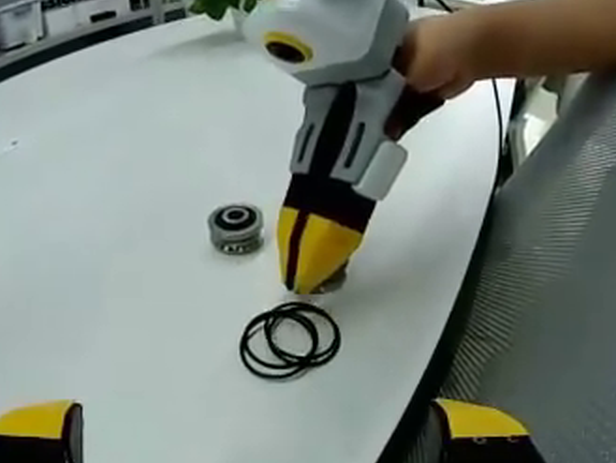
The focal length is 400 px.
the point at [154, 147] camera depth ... 0.428 m
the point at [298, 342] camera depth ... 0.230 m
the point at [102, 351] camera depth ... 0.214 m
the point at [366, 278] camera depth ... 0.273 m
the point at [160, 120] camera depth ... 0.487 m
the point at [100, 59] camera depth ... 0.854 m
